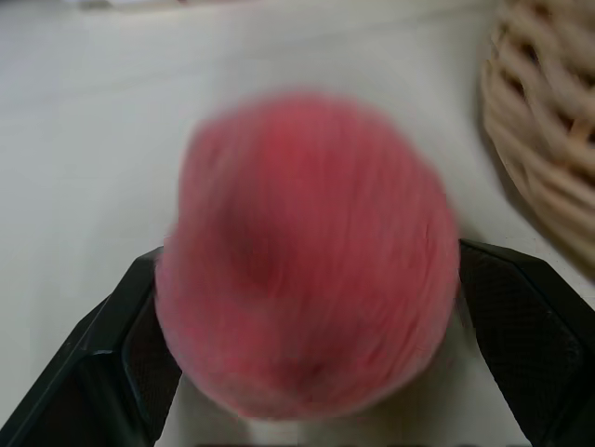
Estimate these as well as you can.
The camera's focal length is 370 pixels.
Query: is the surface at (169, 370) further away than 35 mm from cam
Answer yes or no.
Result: Yes.
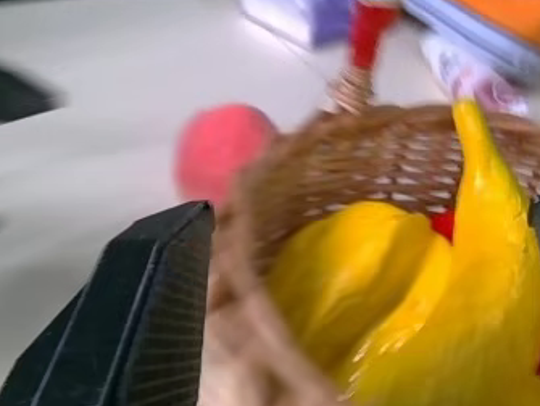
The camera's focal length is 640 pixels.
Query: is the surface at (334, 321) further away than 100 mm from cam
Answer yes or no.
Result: Yes.
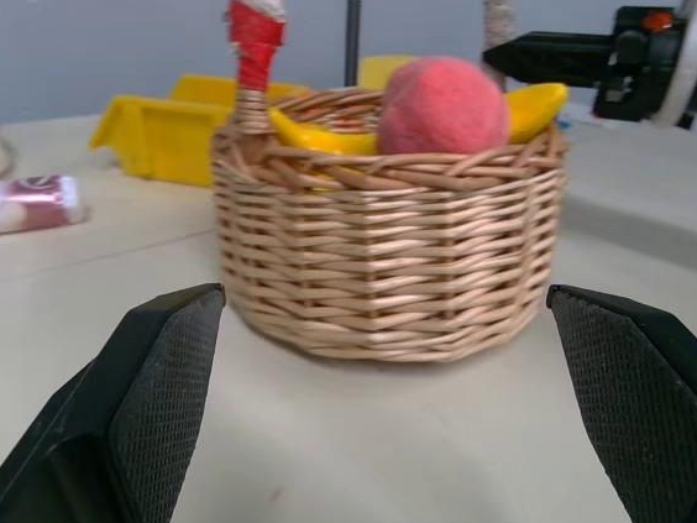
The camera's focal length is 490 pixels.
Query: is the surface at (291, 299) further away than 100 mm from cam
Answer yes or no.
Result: Yes.
